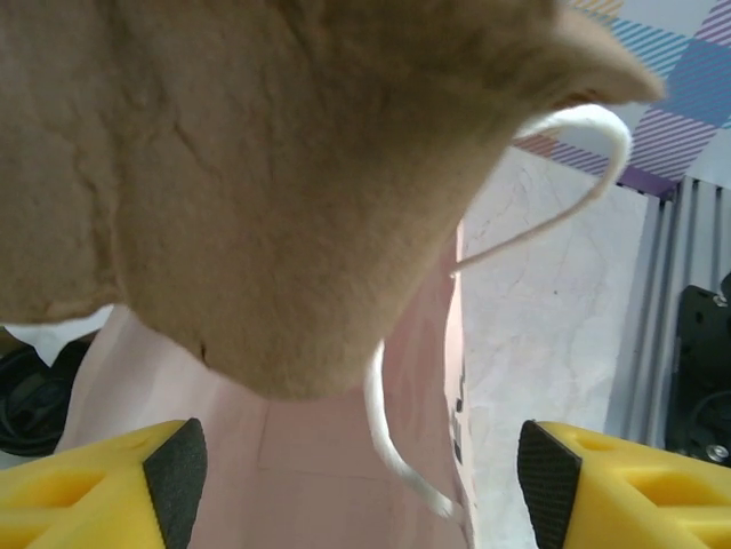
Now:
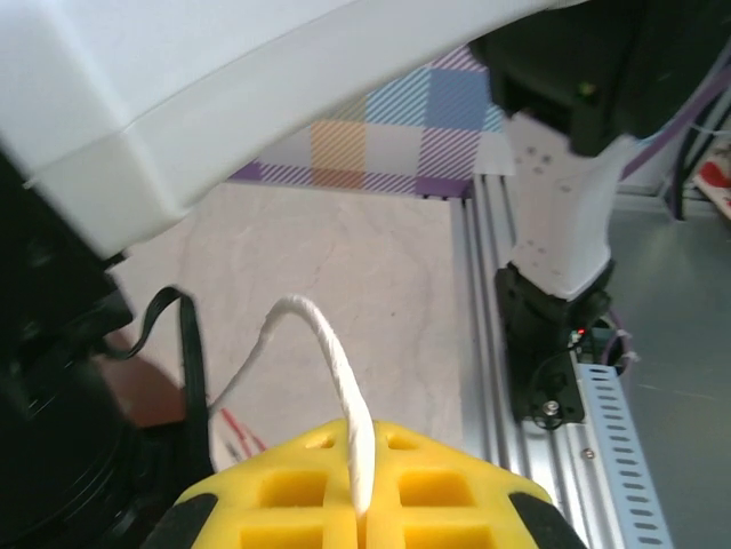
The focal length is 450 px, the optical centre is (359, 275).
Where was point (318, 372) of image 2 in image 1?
[464, 321]
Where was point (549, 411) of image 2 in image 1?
[715, 456]
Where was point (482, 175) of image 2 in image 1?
[695, 180]
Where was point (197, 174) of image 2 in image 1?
moved
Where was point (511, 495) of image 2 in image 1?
on the gripper
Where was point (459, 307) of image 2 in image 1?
[631, 310]
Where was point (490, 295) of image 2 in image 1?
[670, 310]
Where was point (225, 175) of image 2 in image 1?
moved
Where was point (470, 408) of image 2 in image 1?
[616, 416]
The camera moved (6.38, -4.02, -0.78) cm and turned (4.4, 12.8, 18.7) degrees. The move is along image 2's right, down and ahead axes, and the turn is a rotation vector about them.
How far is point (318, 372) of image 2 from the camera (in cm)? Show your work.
In image 1: (464, 321)
Lens distortion: small
Without the rotation = (464, 321) rotated by (-4.4, -12.8, -18.7) degrees = (378, 334)
Disparity in x = 378 - 318 = 60 px
Pixels from centre = 378 - 359 = 19 px
Depth = (focal length * move right - pixels from centre * move ahead) / disparity = (450 * 6.38 - 19 * (-0.78)) / 60 = (2871 - (-14.82)) / 60 = 2885.82 / 60 = 48.1 cm
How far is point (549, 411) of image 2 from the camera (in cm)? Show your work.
In image 1: (715, 456)
Lens distortion: small
Without the rotation = (715, 456) rotated by (-4.4, -12.8, -18.7) degrees = (618, 372)
Disparity in x = 618 - 549 = 69 px
Pixels from centre = 618 - 359 = 259 px
Depth = (focal length * move right - pixels from centre * move ahead) / disparity = (450 * 6.38 - 259 * (-0.78)) / 69 = (2871 - (-202.02)) / 69 = 3073.02 / 69 = 44.5 cm
